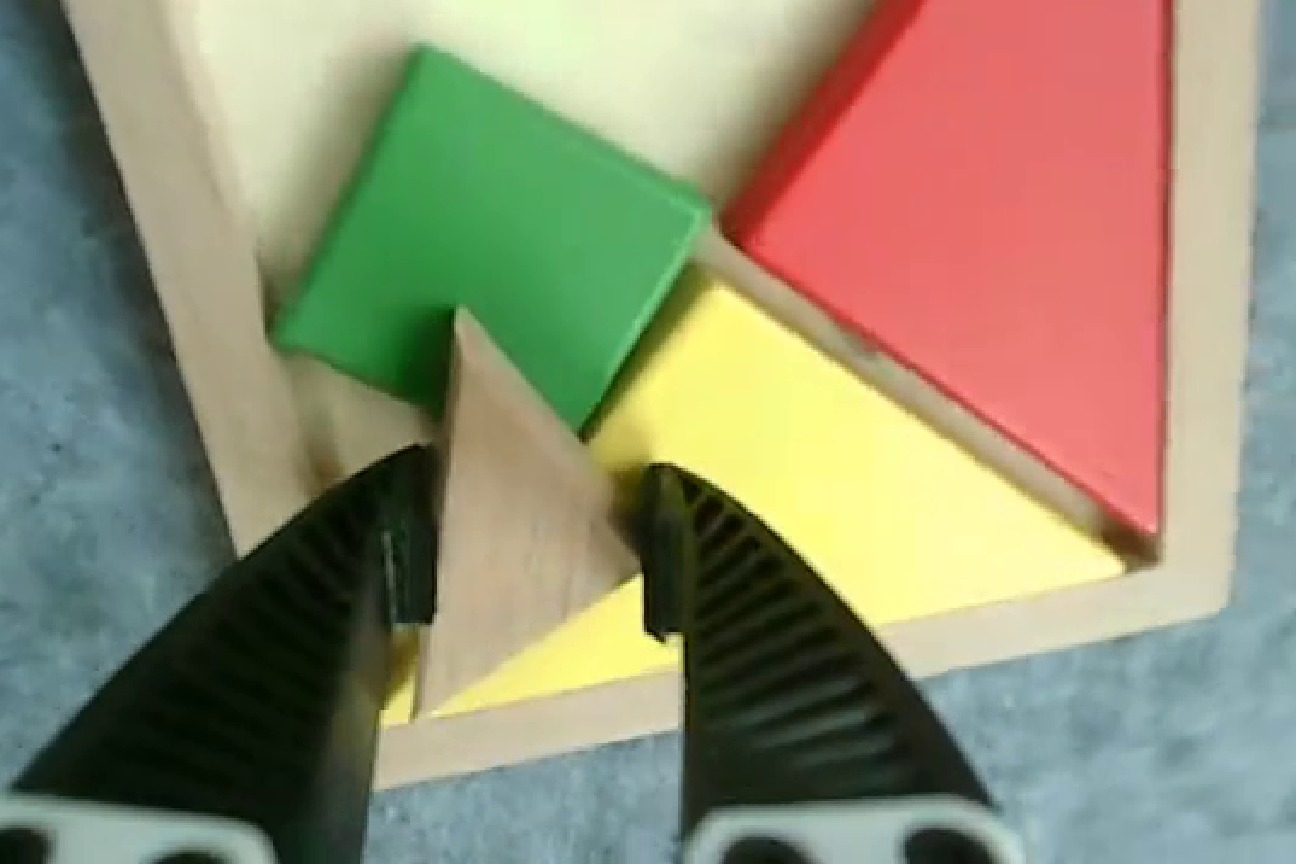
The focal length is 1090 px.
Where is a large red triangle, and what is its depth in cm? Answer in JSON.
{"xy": [985, 167], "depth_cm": 11.5}
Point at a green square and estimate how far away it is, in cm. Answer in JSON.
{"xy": [488, 249], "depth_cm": 11.2}
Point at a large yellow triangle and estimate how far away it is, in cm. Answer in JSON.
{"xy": [814, 479], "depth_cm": 12.6}
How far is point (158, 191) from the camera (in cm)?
10.8
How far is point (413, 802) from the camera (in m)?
0.145
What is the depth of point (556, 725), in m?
0.134
